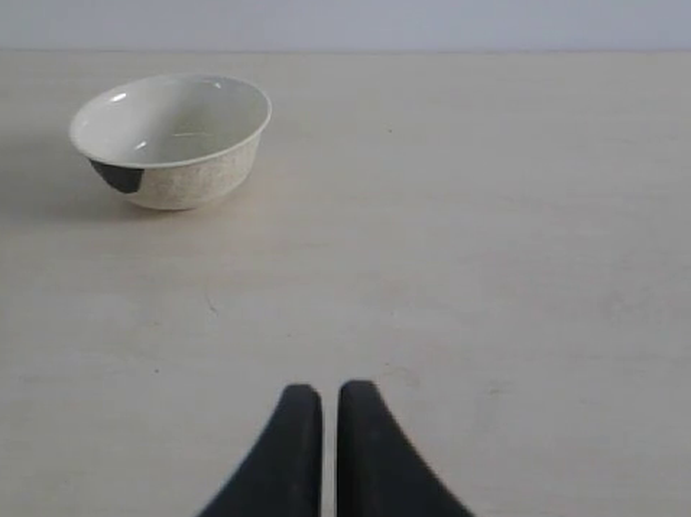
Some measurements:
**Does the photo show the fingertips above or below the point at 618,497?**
Above.

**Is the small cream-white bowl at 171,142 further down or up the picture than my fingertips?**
Up.

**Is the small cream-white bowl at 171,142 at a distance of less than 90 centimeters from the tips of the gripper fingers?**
Yes.

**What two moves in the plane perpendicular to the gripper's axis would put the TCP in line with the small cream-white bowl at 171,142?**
Left 10.8 centimeters and down 3.6 centimeters.

